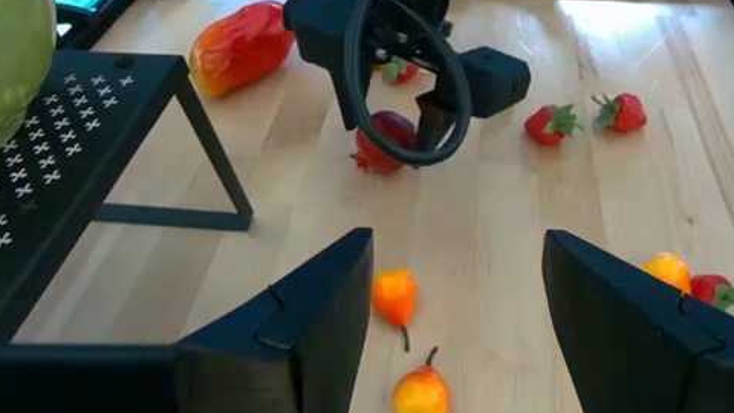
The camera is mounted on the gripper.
Query: my fingertips and the red strawberry at (623, 118), less than 0.5m apart?
(A) No
(B) Yes
Result: (B) Yes
Query: Approach-axis distance from fingertips to the small orange pear-shaped fruit at (422, 393), please.
(A) 0.036m
(B) 0.112m
(C) 0.064m
Result: (B) 0.112m
Query: The gripper should point straight at the small orange pear-shaped fruit at (422, 393). How far must it move in each in-plane direction?
(A) left: 0.004m, then down: 0.152m
(B) left: 0.004m, then up: 0.152m
Result: (A) left: 0.004m, then down: 0.152m
